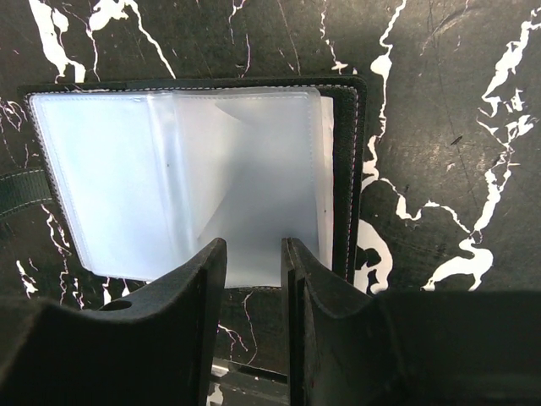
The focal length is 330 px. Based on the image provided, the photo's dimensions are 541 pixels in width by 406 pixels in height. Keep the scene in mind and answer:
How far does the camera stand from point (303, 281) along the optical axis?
0.305 feet

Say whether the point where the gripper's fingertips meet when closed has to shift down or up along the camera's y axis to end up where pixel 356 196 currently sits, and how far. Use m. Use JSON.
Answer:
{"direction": "up", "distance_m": 0.021}

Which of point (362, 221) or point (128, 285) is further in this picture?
point (128, 285)

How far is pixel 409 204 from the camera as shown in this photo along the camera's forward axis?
0.139m

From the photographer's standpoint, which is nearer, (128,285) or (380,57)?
(380,57)

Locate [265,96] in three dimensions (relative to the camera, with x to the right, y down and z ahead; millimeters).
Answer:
(-2, -42, 129)

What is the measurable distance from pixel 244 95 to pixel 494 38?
0.088 m

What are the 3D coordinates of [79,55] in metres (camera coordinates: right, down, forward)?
(-0.085, -0.067, 0.146)

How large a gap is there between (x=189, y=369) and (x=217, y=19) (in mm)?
120

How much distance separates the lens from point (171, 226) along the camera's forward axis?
0.162 m

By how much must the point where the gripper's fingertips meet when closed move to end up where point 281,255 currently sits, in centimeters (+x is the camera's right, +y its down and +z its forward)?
(1.3, 0.6, 0.8)

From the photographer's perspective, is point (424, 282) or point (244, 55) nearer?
point (244, 55)

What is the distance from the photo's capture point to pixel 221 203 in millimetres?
151

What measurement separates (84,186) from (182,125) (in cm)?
6.3

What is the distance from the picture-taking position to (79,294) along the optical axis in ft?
0.714

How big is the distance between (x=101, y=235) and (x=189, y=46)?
0.105 metres

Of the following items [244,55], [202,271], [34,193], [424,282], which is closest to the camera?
[202,271]

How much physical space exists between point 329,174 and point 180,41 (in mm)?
81

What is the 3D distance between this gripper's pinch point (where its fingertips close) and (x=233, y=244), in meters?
0.015

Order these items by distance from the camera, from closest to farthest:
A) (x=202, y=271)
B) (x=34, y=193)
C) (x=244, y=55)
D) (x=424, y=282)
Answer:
(x=202, y=271)
(x=244, y=55)
(x=424, y=282)
(x=34, y=193)

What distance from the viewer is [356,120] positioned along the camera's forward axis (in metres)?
0.128

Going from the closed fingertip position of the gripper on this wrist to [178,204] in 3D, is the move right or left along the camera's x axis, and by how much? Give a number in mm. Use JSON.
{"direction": "left", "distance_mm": 35}

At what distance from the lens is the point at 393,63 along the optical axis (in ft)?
0.388

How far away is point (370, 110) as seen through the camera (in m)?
0.127

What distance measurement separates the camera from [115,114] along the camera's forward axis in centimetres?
14.3

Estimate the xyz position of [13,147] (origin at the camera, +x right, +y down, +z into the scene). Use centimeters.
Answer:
(-13.9, -3.2, 17.8)
